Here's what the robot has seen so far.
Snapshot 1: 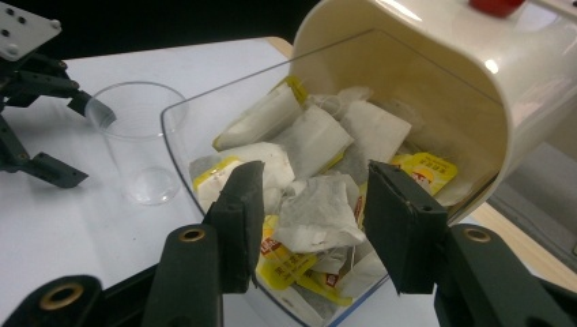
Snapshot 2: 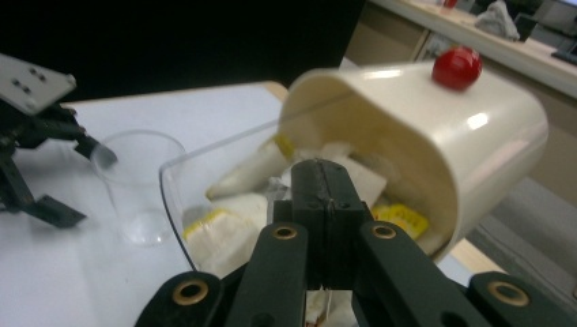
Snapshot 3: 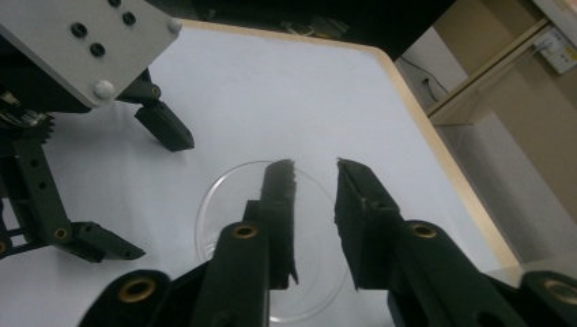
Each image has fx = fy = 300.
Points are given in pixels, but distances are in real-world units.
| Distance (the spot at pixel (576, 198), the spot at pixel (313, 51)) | 1339 millimetres |
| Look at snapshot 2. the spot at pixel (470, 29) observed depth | 1255 millimetres |
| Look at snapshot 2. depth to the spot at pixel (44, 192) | 299 millimetres |
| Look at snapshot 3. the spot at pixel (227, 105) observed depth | 273 millimetres |
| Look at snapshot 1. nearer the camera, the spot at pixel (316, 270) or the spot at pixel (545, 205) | the spot at pixel (316, 270) |
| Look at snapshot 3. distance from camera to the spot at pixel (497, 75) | 1271 millimetres |
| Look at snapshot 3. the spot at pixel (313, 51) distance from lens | 371 millimetres |
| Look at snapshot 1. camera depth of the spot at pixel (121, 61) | 407 millimetres |
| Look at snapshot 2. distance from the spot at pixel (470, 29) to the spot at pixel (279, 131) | 1425 millimetres |
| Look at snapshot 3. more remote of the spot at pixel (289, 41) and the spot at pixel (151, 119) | the spot at pixel (289, 41) |
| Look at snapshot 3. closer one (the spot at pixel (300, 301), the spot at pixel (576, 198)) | the spot at pixel (300, 301) |
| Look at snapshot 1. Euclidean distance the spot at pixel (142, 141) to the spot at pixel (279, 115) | 99 millimetres |
